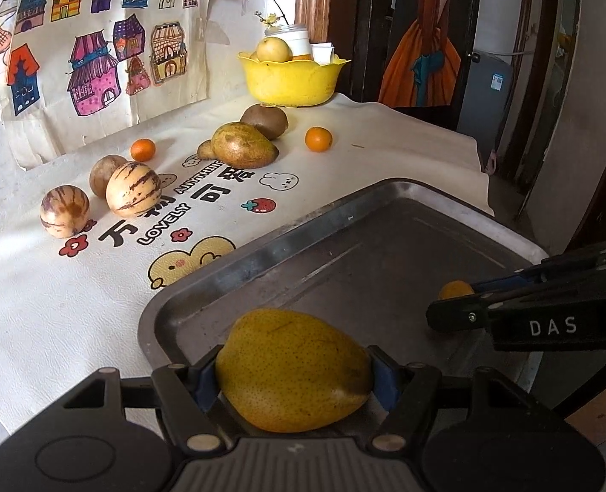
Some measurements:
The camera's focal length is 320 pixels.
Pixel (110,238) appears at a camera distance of 0.244 m.
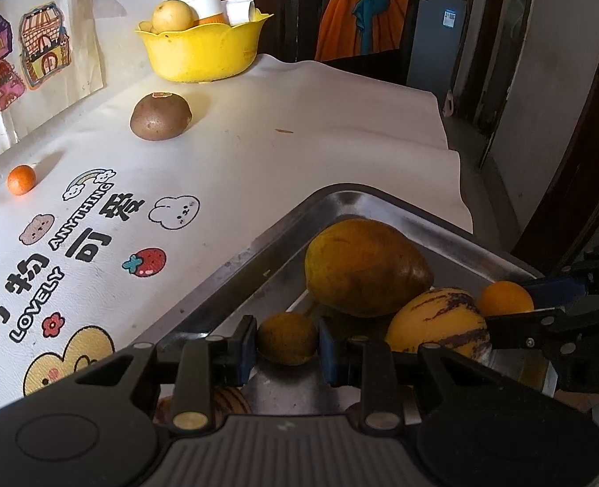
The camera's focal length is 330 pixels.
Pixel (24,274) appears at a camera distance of 0.184 m.
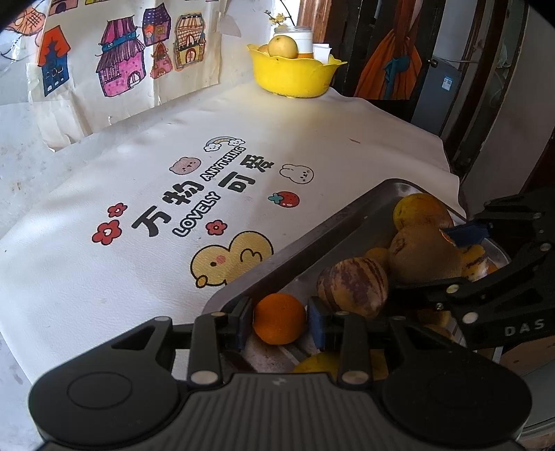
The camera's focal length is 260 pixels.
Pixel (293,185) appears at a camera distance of 0.279 m.
